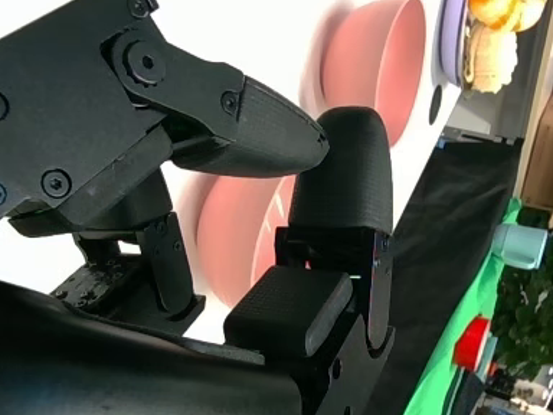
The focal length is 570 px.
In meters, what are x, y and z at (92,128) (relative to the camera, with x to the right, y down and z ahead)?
(-0.026, -0.011, 0.083)

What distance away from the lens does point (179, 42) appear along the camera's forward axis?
11.34 inches

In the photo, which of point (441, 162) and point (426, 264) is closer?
point (426, 264)

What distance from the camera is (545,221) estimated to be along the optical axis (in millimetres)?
2120

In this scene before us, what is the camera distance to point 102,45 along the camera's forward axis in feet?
0.284

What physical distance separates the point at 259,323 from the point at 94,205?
0.049 meters

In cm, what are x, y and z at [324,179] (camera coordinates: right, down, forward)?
(1.2, -0.7, 13.8)

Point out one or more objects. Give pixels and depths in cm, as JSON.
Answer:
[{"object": "pink bowl", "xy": [376, 58], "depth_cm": 39.5}]

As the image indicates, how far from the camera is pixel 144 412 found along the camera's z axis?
69mm

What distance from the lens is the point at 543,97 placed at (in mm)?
1776

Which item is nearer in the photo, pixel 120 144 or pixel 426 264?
pixel 120 144

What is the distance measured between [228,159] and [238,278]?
219 millimetres

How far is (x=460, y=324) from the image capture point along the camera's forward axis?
37.70 inches

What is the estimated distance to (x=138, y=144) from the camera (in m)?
0.090

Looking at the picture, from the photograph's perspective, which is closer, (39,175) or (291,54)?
(39,175)

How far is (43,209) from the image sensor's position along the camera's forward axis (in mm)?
81

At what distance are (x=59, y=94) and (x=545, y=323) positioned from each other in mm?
4047
